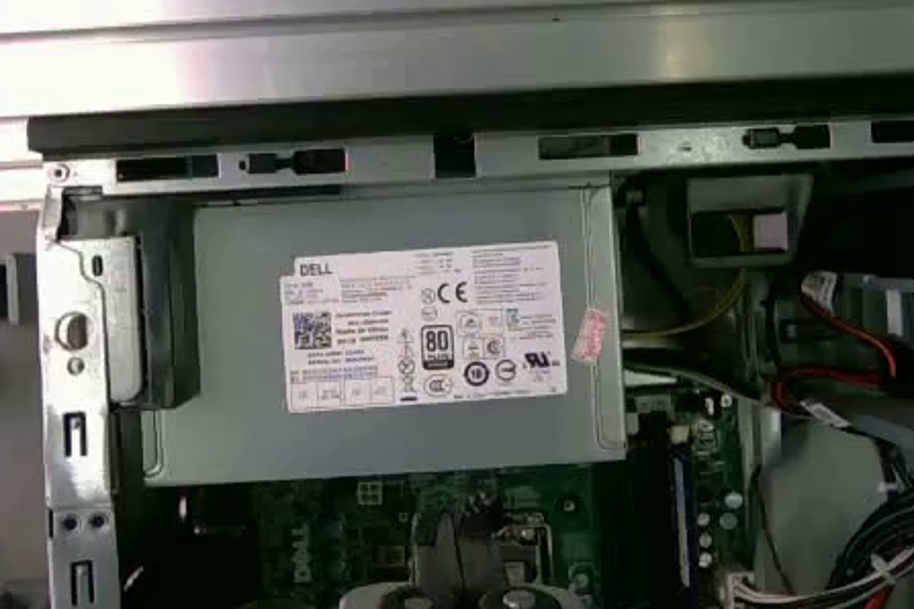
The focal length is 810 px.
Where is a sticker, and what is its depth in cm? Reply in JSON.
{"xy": [412, 325], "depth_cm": 22.3}
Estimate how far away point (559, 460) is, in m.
0.224
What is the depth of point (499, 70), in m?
0.385
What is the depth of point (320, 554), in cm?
36.0
